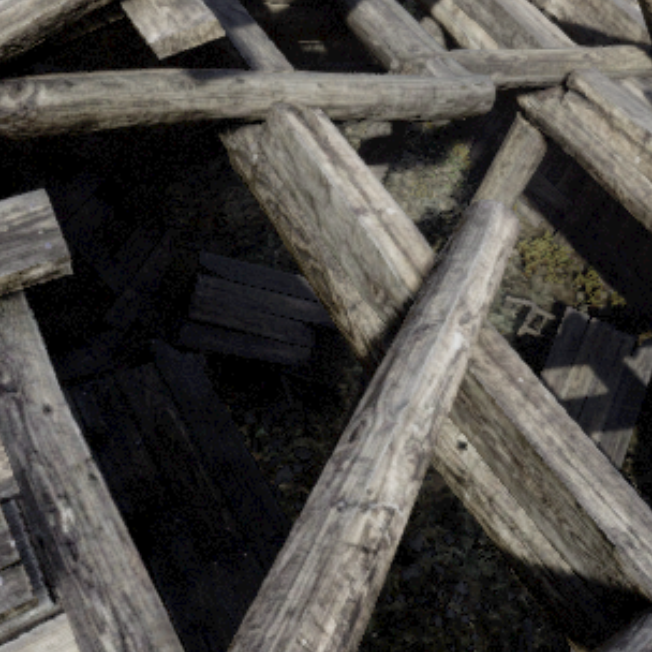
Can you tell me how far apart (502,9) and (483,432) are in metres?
6.16

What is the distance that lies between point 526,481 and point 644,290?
7.57m

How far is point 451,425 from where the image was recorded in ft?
13.9

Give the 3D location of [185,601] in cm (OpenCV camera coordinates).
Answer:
(-108, 219, 565)

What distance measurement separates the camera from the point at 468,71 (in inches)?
260

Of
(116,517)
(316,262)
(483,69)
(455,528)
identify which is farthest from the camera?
(455,528)

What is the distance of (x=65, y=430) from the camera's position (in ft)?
10.4

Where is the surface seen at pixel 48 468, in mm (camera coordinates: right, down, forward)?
(-1143, 594, 3032)

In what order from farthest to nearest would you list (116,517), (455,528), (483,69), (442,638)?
1. (455,528)
2. (442,638)
3. (483,69)
4. (116,517)

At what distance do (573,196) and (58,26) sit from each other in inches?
349

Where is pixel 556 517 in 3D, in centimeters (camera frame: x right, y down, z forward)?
(130, 107, 373)

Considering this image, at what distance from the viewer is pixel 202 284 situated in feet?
31.2

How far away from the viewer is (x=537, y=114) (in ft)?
25.9

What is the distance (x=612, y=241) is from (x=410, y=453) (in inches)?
349

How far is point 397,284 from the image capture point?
439 cm

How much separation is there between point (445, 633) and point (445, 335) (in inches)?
221

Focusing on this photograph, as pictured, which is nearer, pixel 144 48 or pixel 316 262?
pixel 316 262

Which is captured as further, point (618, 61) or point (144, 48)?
point (144, 48)

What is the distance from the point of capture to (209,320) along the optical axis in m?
9.32

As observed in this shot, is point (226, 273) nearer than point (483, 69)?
No

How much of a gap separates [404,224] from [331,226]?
1.76 ft

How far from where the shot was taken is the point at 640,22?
9131 mm

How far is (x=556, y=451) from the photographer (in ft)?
12.3
